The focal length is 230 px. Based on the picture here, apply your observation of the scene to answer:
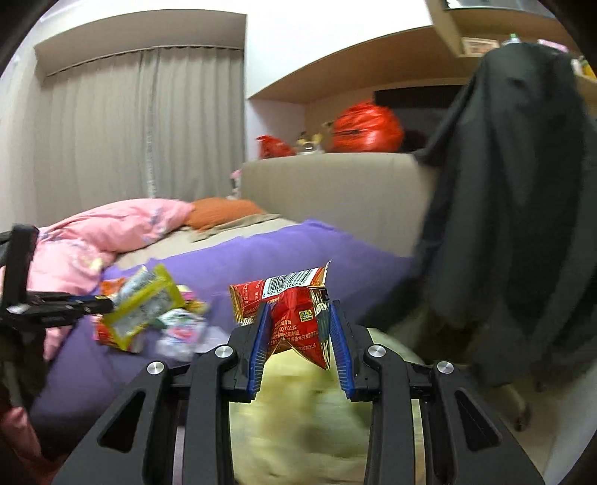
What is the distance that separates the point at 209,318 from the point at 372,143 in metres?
0.848

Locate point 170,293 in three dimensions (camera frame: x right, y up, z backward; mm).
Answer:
(-162, -54, -257)

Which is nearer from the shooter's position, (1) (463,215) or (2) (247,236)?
(1) (463,215)

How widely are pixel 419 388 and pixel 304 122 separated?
2171 mm

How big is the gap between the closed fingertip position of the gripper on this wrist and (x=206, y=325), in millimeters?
353

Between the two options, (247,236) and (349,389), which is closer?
(349,389)

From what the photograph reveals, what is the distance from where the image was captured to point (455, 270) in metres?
0.415

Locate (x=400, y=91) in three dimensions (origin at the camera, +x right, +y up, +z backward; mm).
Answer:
(593, 931, -1022)

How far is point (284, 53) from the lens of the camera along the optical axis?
40.87 inches

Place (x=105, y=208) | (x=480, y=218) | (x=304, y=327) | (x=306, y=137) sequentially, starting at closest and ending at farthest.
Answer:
(x=304, y=327)
(x=480, y=218)
(x=105, y=208)
(x=306, y=137)

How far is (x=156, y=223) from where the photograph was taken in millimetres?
941

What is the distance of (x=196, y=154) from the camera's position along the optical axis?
2.070 metres

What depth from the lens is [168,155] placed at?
1886 mm

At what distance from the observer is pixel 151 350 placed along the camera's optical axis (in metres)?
0.332

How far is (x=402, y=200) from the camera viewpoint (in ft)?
2.254

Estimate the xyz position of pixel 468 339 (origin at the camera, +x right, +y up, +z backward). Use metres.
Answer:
(0.766, -0.401, -0.775)

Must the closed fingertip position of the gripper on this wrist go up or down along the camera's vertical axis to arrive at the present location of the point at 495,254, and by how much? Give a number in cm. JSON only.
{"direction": "up", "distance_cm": 2.8}

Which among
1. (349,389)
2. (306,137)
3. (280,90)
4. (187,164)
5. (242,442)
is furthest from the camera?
(187,164)

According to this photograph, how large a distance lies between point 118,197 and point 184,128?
957 millimetres

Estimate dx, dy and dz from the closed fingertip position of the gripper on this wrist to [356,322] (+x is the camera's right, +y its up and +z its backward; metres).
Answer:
(0.117, -0.114, -0.323)

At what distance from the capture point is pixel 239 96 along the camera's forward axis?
2097mm

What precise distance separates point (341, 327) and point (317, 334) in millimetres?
24

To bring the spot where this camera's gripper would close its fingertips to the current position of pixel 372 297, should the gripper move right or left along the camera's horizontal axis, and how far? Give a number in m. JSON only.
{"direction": "right", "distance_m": 0.168}

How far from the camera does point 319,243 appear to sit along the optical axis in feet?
2.707

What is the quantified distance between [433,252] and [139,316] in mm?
633

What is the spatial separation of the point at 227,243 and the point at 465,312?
82.0 cm
